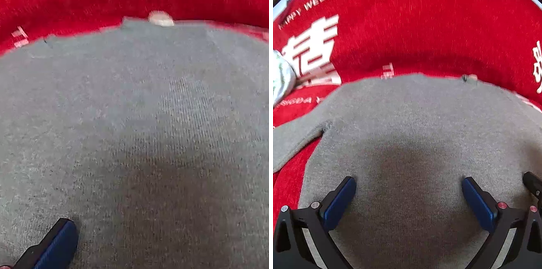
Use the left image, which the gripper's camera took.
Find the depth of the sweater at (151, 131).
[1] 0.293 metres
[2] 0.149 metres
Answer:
2
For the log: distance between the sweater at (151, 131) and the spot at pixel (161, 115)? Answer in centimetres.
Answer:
1.6 centimetres.
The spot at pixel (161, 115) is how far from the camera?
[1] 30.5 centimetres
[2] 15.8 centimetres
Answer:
2
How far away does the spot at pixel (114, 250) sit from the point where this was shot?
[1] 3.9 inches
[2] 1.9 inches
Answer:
1
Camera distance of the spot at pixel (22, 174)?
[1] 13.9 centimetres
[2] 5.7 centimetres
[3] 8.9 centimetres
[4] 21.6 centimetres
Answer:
1
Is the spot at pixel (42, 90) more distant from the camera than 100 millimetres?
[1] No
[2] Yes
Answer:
2
